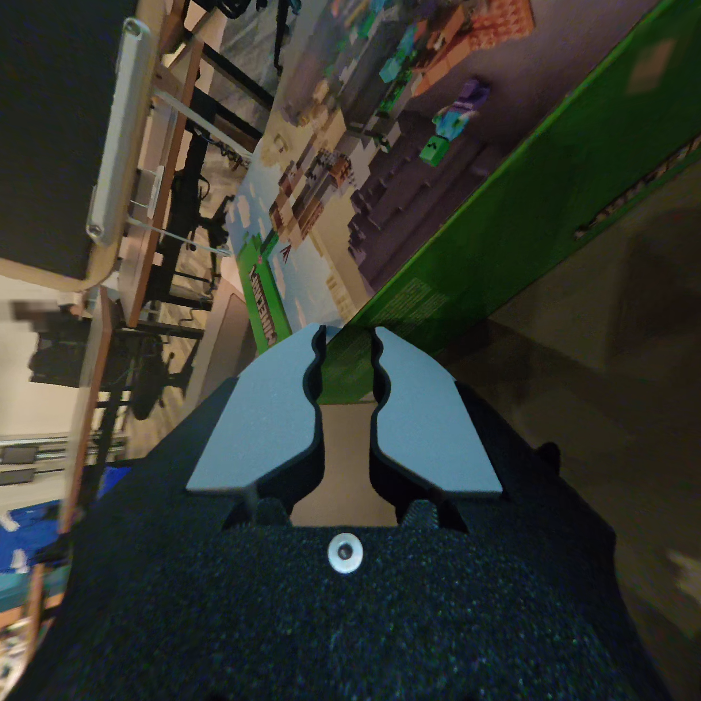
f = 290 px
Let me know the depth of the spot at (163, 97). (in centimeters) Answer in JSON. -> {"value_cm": 33.3}
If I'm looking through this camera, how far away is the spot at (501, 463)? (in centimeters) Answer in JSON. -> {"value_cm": 6.9}
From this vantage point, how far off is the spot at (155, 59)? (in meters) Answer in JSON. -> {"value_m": 0.295}
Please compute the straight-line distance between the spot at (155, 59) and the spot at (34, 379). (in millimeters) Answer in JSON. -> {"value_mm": 3126}
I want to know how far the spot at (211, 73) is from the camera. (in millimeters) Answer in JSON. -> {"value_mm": 3461}
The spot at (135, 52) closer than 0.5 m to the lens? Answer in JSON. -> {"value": true}
